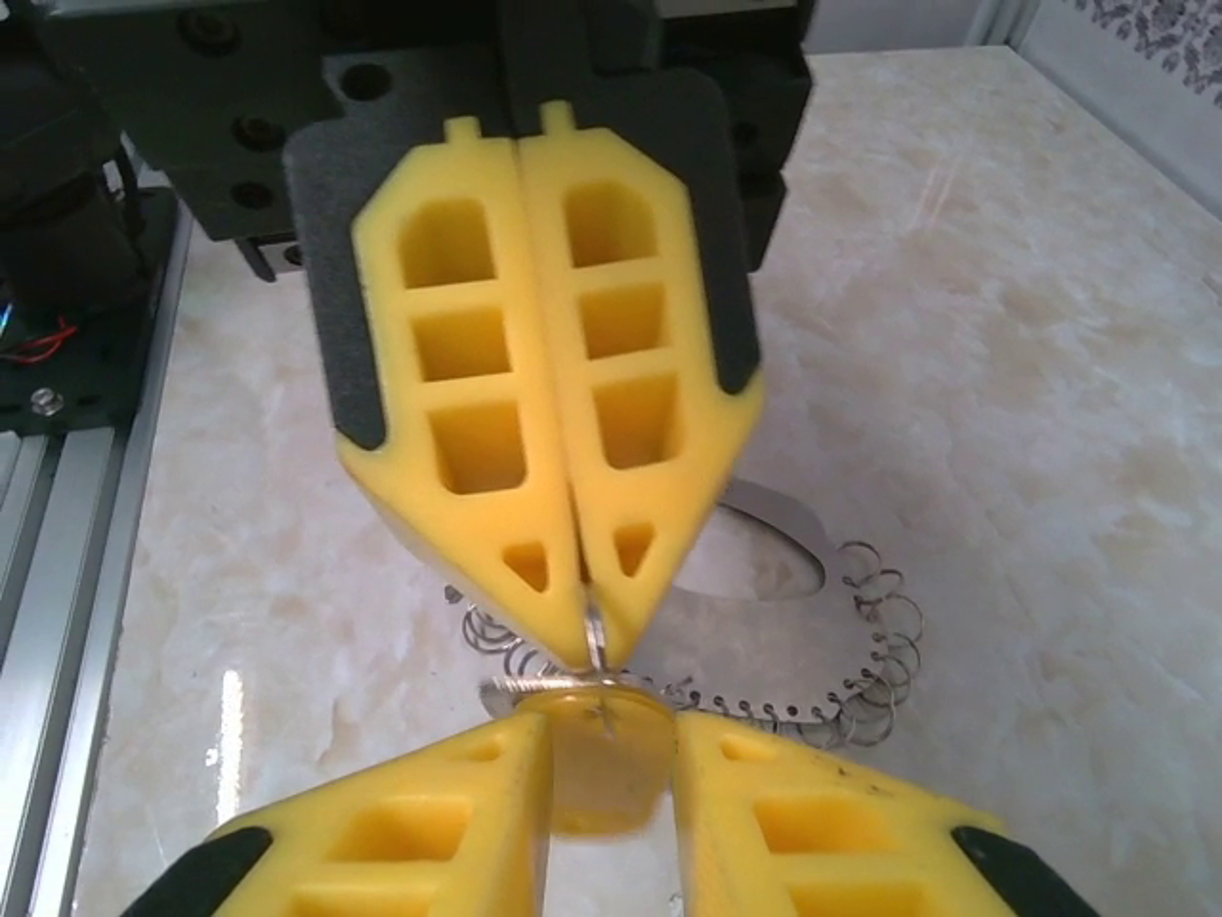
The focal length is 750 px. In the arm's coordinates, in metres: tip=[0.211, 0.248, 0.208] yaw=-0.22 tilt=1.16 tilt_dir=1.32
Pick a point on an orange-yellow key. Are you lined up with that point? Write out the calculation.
Orange-yellow key: pixel (611, 763)
Spot straight below the gripper: (616, 751)
Error right in the picture ≈ 0.000 m
Error up in the picture ≈ 0.000 m
Picture right, in the arm's axes = (cos(yaw), sin(yaw)) = (cos(-0.22), sin(-0.22)) = (0.976, -0.218)
Picture up, in the arm's axes = (-sin(yaw), cos(yaw)) = (0.218, 0.976)
Move = error right × picture right + error up × picture up = 0.000 × (0.976, -0.218) + 0.000 × (0.218, 0.976) = (0.000, 0.000) m
Target = tip + move = (0.211, 0.248) + (0.000, 0.000) = (0.211, 0.248) m
Distance to move = √(0.000² + 0.000²) = 0.000 m
Lined up (within 0.02 m)? 0.000 < 0.02, so yes
